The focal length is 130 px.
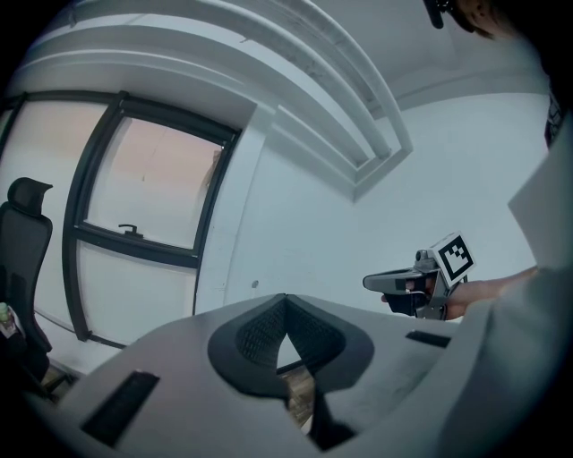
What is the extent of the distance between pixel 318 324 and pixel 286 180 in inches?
30.08

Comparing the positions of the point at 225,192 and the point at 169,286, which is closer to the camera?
the point at 225,192

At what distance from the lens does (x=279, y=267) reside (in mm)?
760

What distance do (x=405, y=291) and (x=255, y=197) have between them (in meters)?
0.656

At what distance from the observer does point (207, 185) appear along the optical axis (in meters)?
0.780

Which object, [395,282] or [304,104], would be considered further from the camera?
[304,104]

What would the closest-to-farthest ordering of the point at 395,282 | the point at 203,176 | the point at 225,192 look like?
the point at 395,282
the point at 225,192
the point at 203,176

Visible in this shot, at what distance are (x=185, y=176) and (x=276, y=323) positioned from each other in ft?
3.118

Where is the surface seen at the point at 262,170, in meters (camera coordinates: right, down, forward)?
(-0.120, -0.308, 0.671)

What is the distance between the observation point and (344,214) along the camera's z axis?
108.0 cm

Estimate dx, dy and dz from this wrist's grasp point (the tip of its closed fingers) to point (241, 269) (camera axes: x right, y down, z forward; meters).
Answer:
(-0.228, 0.149, 0.528)

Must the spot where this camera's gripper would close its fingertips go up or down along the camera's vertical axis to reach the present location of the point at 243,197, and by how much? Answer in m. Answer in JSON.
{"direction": "up", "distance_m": 0.197}

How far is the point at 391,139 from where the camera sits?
36.30 inches

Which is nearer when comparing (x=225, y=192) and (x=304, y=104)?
(x=225, y=192)

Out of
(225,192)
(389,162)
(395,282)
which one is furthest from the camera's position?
(389,162)

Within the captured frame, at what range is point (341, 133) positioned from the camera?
2.943ft

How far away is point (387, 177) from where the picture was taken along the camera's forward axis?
0.938m

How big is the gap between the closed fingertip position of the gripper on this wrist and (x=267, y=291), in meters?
0.690

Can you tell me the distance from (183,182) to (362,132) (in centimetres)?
127.7

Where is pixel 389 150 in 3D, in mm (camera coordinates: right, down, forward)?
(892, -679, 905)

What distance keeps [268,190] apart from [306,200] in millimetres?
274

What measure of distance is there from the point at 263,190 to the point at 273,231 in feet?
0.721

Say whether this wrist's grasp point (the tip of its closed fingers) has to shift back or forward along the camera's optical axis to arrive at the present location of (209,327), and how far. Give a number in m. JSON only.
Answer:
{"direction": "back", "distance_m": 0.057}

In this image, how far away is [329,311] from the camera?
0.073 m

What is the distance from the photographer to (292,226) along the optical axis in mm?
794

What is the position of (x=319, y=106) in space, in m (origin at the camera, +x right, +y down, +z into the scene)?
(0.223, -0.823, 0.703)

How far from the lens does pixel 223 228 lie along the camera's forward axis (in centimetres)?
54.2
